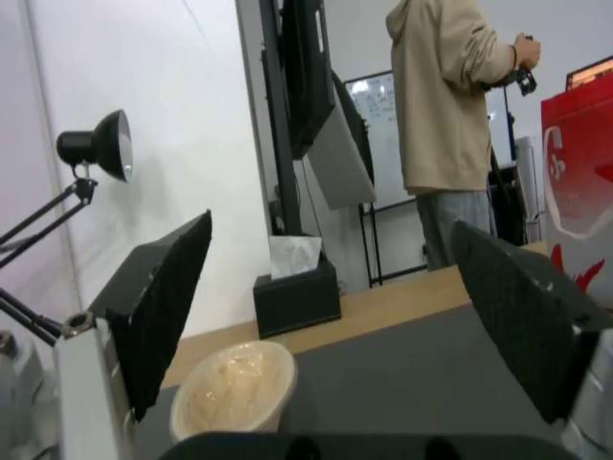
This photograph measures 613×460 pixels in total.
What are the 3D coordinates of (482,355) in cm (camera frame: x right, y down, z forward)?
(28.1, 14.9, 49.1)

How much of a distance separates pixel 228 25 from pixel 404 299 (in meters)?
0.727

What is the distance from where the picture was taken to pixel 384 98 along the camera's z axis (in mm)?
2910

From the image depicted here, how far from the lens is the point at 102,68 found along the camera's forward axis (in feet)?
2.755

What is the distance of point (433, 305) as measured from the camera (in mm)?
701

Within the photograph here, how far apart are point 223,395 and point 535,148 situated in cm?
368.4

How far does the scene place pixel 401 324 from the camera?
25.23 inches

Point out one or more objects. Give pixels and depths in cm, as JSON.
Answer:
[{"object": "beige translucent lidded bowl", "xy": [232, 389], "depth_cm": 46.6}]

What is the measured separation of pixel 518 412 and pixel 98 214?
98.7cm

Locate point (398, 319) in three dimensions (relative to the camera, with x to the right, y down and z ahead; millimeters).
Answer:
(202, 144, 676)

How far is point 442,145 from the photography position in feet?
4.189

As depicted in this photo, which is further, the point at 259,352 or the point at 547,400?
the point at 259,352

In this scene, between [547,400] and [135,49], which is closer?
[547,400]

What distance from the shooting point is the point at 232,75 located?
2.839 ft

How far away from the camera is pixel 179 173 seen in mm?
866

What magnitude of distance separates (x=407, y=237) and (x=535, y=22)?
2087 millimetres

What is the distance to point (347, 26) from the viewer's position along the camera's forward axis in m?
3.098

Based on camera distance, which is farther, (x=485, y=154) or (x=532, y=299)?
(x=485, y=154)
